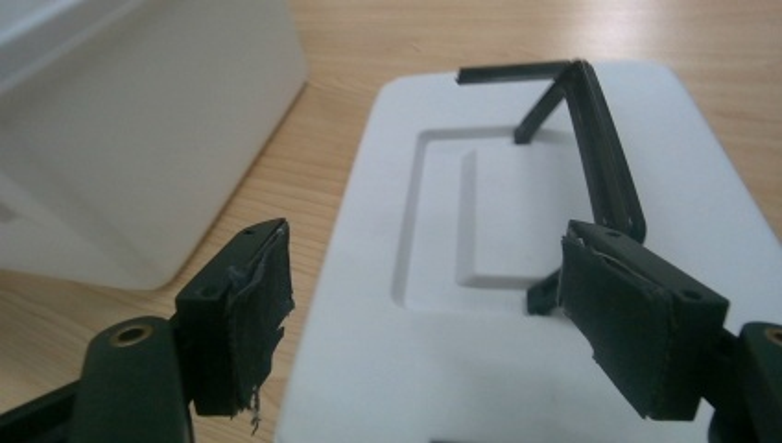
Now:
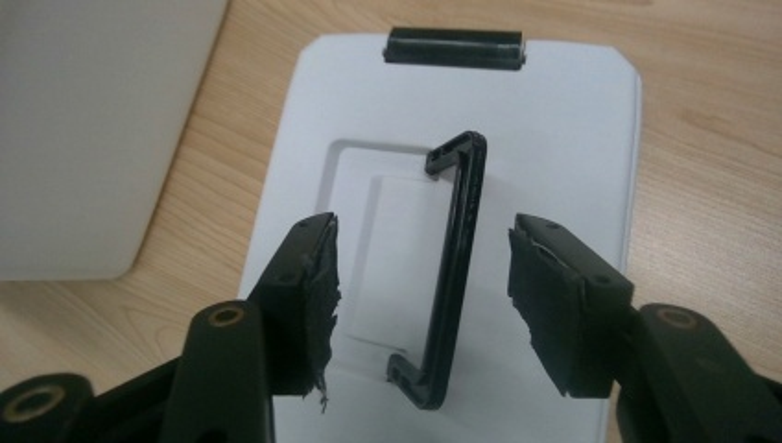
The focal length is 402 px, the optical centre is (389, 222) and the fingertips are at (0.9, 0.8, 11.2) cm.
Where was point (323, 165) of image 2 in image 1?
[414, 148]
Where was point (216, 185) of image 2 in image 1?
[284, 203]
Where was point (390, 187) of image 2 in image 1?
[484, 156]
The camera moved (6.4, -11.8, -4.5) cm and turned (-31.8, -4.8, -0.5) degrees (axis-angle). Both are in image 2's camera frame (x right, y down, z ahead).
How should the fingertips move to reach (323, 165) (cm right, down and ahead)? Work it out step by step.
Same point in image 1: (414, 148)
Lens distortion: small
Without the rotation = (414, 148) rotated by (31.8, 4.8, 0.5) degrees = (465, -145)
Shift in y = -145 − 165 = -310 px
Pixels from centre = -145 − 222 = -367 px
Depth = (focal length × move down − pixels from centre × move ahead) / shift = (402 × (-11.8) − (-367) × (-4.5)) / (-310) = (-4743.6 − 1651.5) / (-310) = -6395.1 / (-310) = 20.6 cm
Right of the camera = (x − centre x) × depth / focal length = (323 − 389) × 20.6 / 402 = -3.4 cm
Down from the camera = (y − centre y) × depth / focal length = (165 − 222) × 20.6 / 402 = -2.9 cm
Offset = (right, down, depth) − fingertips = (-3.4, -2.9, 20.6) − (0.9, 0.8, 11.2) = (-4.3, -3.7, 9.4) cm
Would closing now pinch that exact spot? no
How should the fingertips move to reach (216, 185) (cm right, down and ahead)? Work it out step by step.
Same point in image 1: (284, 203)
Lens distortion: small
Without the rotation = (284, 203) rotated by (31.8, 4.8, 0.5) degrees = (303, -52)
Shift in y = -52 − 185 = -237 px
Pixels from centre = -52 − 222 = -274 px
Depth = (focal length × move down − pixels from centre × move ahead) / shift = (402 × (-11.8) − (-274) × (-4.5)) / (-237) = (-4743.6 − 1233) / (-237) = -5976.6 / (-237) = 25.2 cm
Right of the camera = (x − centre x) × depth / focal length = (216 − 389) × 25.2 / 402 = -10.8 cm
Down from the camera = (y − centre y) × depth / focal length = (185 − 222) × 25.2 / 402 = -2.3 cm
Offset = (right, down, depth) − fingertips = (-10.8, -2.3, 25.2) − (0.9, 0.8, 11.2) = (-11.7, -3.1, 14.0) cm
Would closing now pinch that exact spot? no
